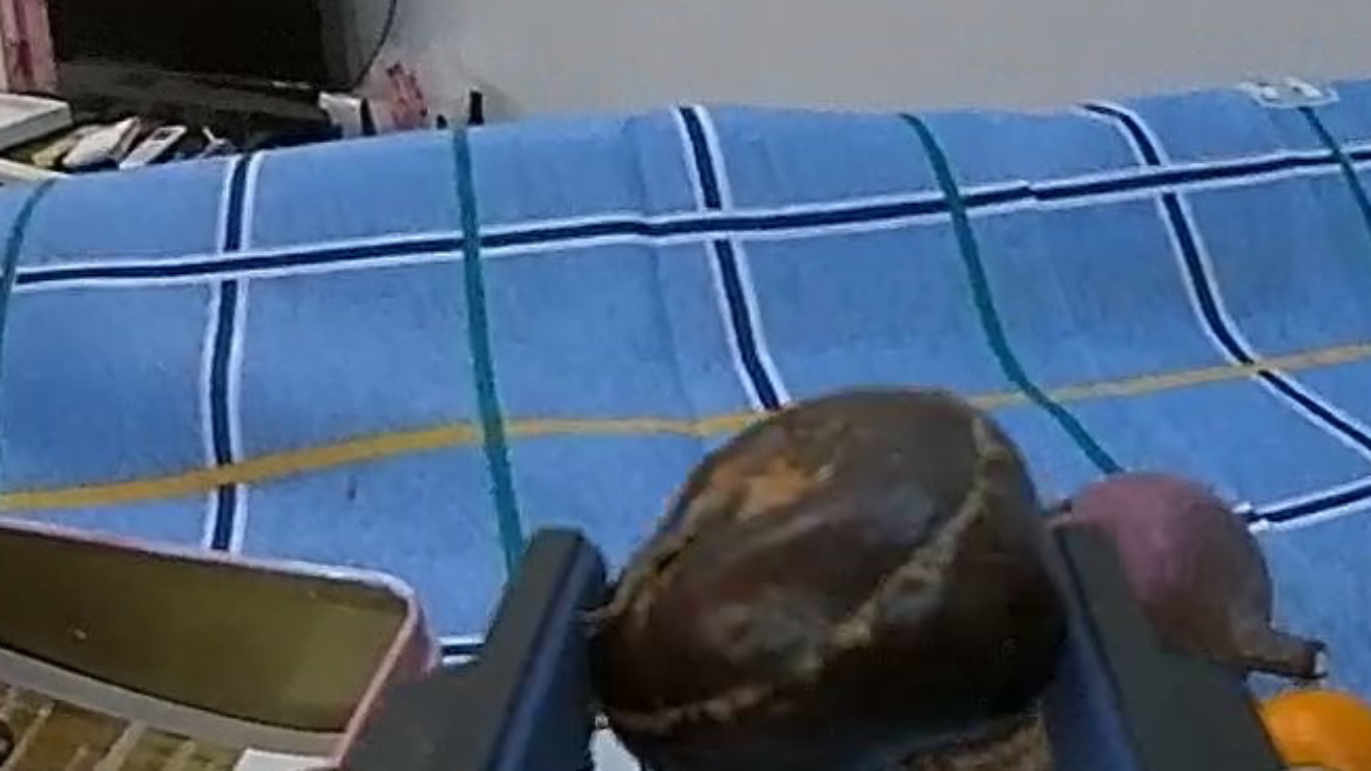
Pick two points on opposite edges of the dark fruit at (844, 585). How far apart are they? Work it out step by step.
Real size ≈ 4.0 cm
Opposite edges: (596, 684), (1040, 508)
Size in the image = √((1040 - 596)² + (684 - 508)²) = 478 px
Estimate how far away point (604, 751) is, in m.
0.236
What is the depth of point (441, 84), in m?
1.770
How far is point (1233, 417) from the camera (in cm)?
35.9
